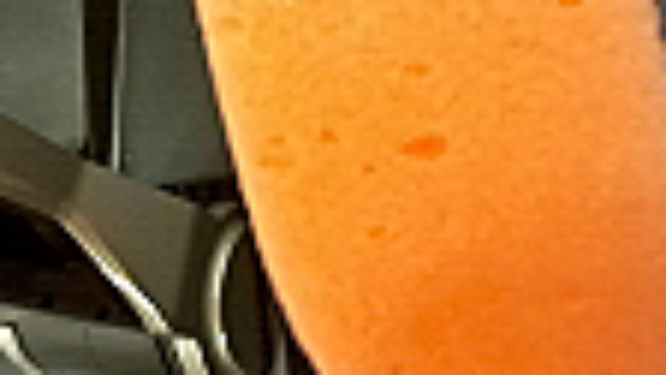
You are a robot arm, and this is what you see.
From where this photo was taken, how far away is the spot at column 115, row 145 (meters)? 0.477 meters
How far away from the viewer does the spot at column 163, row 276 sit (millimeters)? 318 millimeters
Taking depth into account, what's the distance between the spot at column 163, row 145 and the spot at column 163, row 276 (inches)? 6.9 inches
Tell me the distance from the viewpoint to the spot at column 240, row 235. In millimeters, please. 340 millimeters
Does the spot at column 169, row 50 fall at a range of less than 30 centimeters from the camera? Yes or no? no
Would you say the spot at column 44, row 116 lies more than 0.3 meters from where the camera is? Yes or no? yes
